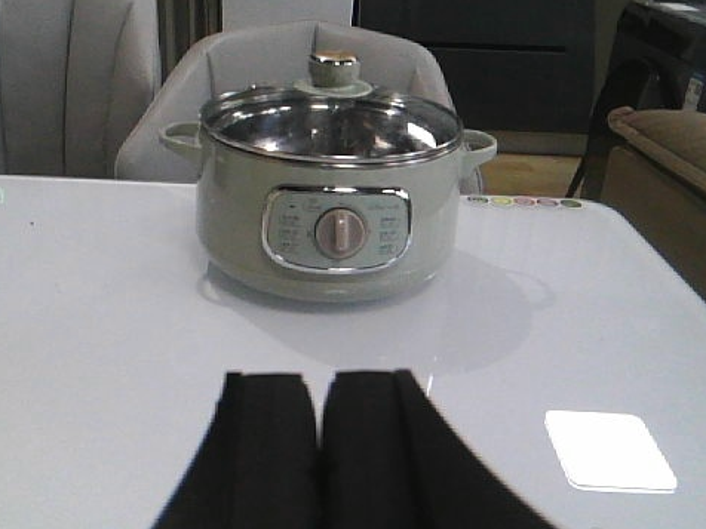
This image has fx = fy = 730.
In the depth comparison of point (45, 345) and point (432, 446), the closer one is point (432, 446).
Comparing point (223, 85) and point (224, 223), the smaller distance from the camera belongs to point (224, 223).
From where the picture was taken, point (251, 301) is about 64.1 centimetres away.
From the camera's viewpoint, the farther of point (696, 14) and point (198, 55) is point (696, 14).
